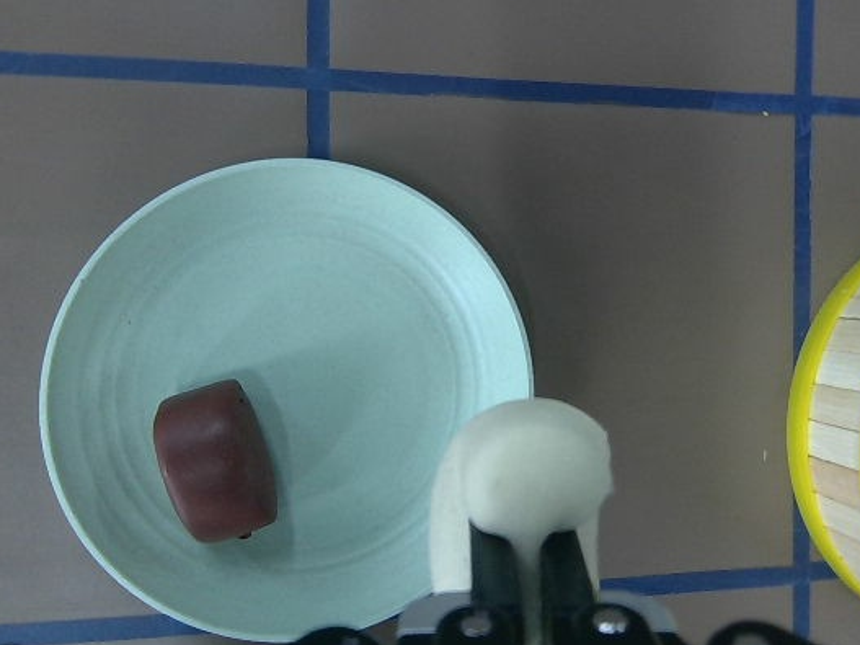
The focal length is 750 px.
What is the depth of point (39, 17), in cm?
32.0
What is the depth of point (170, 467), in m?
0.291
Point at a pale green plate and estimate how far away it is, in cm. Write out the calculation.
Pixel: (310, 280)
Edges: (160, 607), (386, 179)
Size in pixels = √((386 − 160)² + (607 − 179)²) = 484 px
True size ≈ 19.7 cm
Distance from the camera = focal length × true size ÷ size in pixels = 750 × 19.7 ÷ 484 = 30.5 cm
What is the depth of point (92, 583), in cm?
32.1
